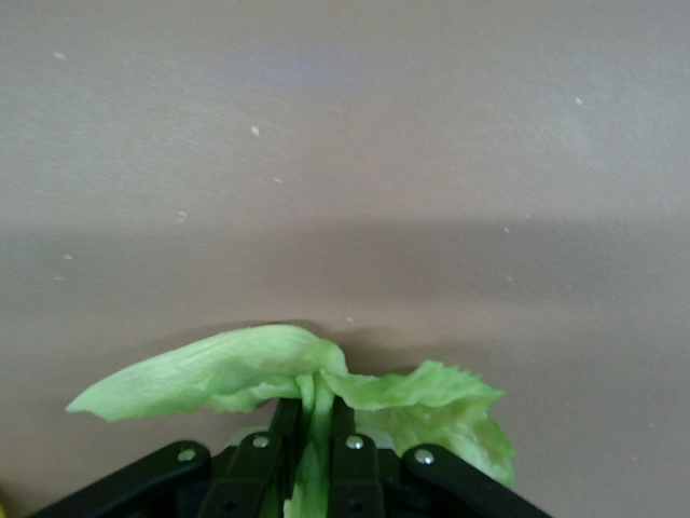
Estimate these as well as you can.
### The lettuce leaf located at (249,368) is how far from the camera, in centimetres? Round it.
About 15 cm.

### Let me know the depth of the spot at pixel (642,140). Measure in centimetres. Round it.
About 15 cm.

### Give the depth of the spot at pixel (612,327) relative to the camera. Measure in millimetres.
About 159 mm.

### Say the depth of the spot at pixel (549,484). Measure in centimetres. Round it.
About 17 cm.

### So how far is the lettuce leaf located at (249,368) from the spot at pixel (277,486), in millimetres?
About 45 mm.

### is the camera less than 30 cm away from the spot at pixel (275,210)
Yes.

